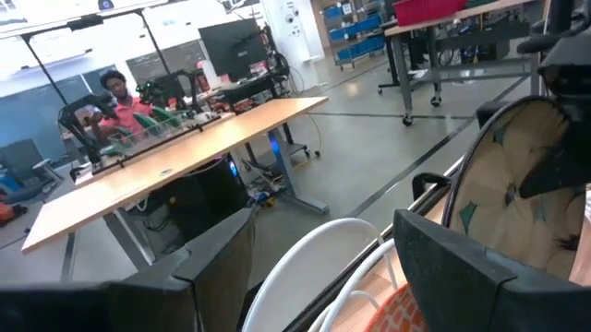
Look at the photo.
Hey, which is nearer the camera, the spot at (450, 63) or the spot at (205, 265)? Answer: The spot at (205, 265).
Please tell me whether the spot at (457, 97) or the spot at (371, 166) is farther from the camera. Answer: The spot at (457, 97).
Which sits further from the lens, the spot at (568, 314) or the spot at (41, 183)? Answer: The spot at (41, 183).
